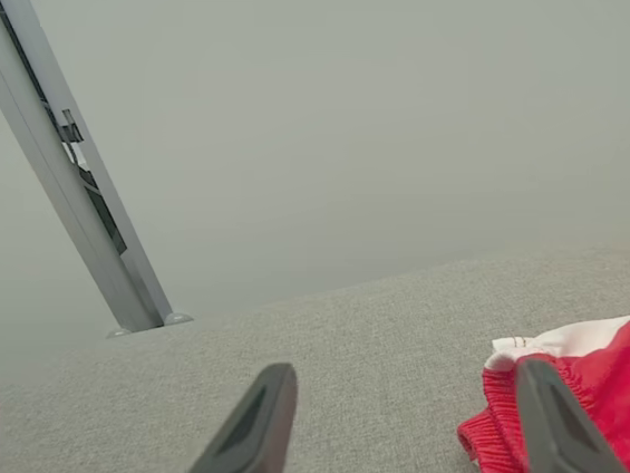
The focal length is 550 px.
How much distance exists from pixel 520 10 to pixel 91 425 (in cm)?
50.3

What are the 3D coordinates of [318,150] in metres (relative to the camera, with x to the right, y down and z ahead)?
(0.005, -0.088, 0.586)

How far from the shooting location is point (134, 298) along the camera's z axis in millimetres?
655

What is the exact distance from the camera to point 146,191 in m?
0.608

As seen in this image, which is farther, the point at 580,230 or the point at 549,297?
the point at 580,230

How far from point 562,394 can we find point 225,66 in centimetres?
51.4

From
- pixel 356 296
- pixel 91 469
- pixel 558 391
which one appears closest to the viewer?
pixel 558 391

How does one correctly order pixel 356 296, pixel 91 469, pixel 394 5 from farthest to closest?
pixel 394 5 → pixel 356 296 → pixel 91 469

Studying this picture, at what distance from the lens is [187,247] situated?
63.7 centimetres

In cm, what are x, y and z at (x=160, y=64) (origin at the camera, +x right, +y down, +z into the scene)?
(-14.1, -15.8, 55.3)

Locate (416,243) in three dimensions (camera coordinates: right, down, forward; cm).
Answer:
(11.8, 0.9, 63.2)

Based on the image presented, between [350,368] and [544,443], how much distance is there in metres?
0.229

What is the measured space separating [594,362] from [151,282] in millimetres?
539

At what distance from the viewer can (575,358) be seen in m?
0.213

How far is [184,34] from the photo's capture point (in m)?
0.542

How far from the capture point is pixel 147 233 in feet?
2.065

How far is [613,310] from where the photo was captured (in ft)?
0.977

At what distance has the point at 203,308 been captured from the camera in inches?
26.49

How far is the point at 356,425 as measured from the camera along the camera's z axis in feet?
0.846

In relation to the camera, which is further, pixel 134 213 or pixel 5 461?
pixel 134 213

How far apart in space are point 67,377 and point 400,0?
422 mm

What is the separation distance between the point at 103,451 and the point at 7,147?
383 millimetres
